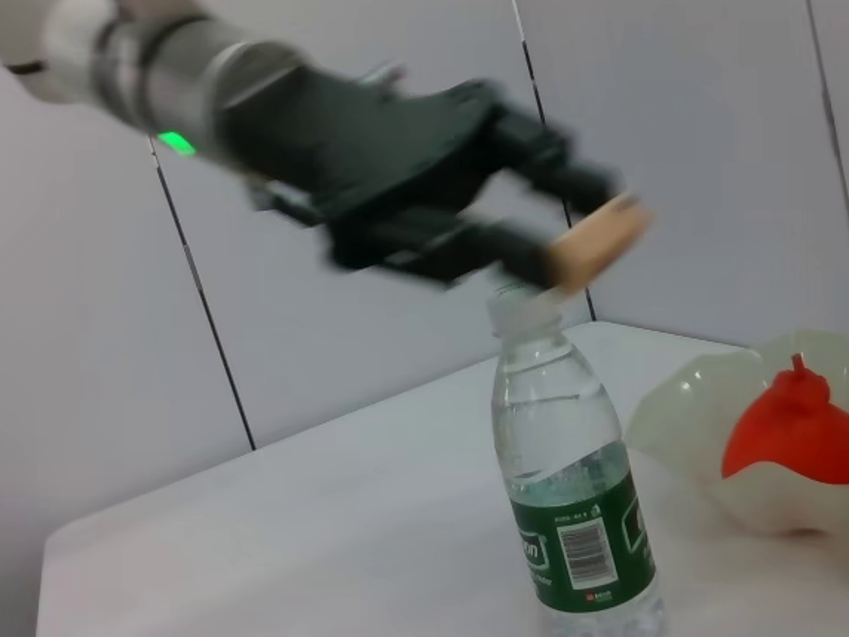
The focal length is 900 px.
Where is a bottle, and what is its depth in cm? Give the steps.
Pixel: (558, 432)
Edge pixels: (505, 481), (625, 451)
Size in the image = √((625 − 505)² + (481 − 451)²) = 124 px
True size ≈ 5.7 cm
Distance = focal length × true size / size in the image = 900 × 5.7 / 124 = 41.4 cm
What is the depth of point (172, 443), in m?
0.873
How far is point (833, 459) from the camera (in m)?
0.472
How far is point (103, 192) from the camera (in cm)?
83.4
